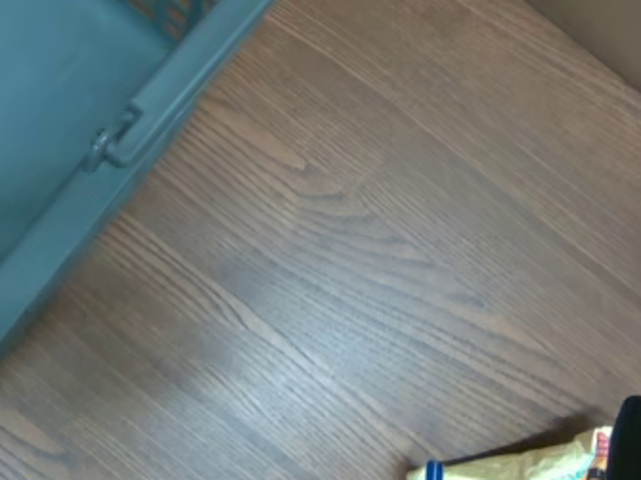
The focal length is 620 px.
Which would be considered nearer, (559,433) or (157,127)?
(157,127)

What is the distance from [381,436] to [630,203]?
30.4 cm

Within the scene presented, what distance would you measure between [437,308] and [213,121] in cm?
23.8

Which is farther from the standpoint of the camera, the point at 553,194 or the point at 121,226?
the point at 553,194

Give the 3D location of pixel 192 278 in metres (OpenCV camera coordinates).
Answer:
(-0.100, 0.029, 0.477)

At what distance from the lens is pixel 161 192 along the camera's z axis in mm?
480

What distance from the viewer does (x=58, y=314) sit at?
0.451 meters

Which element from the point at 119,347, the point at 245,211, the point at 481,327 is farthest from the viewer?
the point at 481,327

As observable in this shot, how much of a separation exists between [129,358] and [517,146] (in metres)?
0.371

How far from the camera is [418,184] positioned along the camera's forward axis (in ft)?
1.739

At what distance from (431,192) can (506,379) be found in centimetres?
16.5

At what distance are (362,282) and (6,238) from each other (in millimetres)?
272

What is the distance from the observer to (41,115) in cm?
44.1

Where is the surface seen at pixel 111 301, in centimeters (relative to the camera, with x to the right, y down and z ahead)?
(-15.8, 4.6, 46.1)

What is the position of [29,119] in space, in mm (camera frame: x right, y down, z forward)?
(-215, -89, 439)

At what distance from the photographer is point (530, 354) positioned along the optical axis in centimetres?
53.4

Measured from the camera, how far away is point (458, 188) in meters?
0.538

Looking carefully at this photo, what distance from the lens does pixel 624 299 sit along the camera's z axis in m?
0.560

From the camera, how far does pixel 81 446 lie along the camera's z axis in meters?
0.445

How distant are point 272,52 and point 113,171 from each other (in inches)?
13.27

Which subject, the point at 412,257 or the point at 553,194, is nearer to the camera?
the point at 412,257

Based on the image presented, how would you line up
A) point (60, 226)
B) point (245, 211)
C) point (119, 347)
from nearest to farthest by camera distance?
point (60, 226), point (119, 347), point (245, 211)

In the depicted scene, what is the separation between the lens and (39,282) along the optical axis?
7.80 inches
